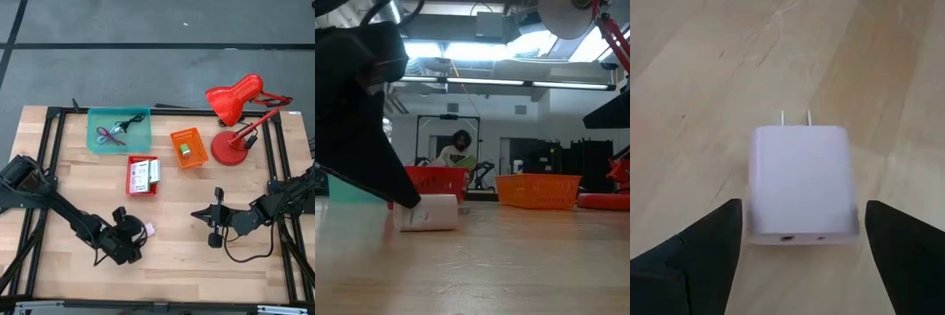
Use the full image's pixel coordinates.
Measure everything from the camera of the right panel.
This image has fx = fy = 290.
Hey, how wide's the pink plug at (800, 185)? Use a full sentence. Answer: The width across the pink plug at (800, 185) works out to 4.1 centimetres.
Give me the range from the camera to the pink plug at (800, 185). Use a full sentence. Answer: Measured from the camera, the pink plug at (800, 185) is 11.1 centimetres away.
